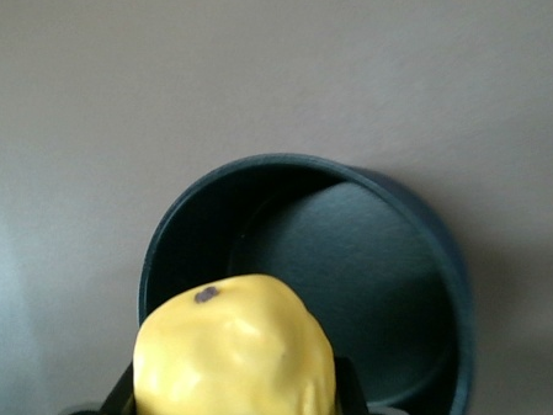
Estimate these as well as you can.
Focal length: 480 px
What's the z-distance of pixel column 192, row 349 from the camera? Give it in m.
Looks like 0.130 meters.
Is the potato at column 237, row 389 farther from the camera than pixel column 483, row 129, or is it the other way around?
Pixel column 483, row 129 is the farther one.
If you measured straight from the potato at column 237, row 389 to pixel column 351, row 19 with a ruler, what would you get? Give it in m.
Somewhere around 0.230 meters.
